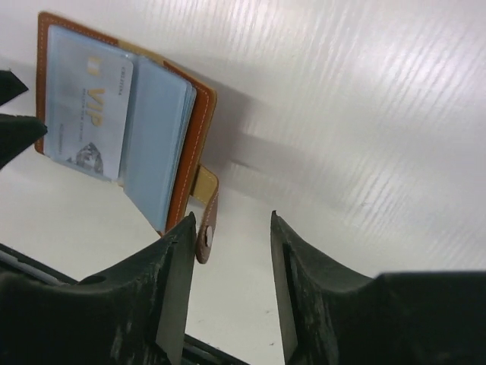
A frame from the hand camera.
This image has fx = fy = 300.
Could you estimate how far the card holder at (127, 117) is from the fingertips of the gripper?
About 10.7 cm straight-line.
do i go right to grab the silvery light-blue credit card at (88, 83)?
Nope
how far till the fingertips are even with the silvery light-blue credit card at (88, 83)
I'd say 9.6 cm.
